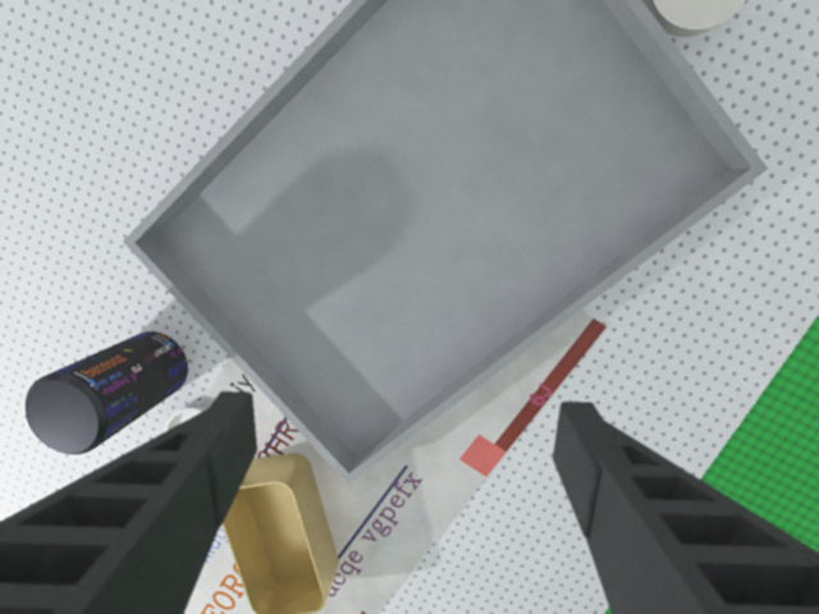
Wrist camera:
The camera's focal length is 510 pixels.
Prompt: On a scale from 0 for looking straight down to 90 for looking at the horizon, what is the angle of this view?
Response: 15 deg

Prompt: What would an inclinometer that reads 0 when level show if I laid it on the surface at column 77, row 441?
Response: 0 deg

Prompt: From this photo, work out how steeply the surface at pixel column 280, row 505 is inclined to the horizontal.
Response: 0 deg

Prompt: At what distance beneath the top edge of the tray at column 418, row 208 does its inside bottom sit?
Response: 0.03 meters

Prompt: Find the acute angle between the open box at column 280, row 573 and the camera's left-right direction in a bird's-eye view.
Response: 77 deg

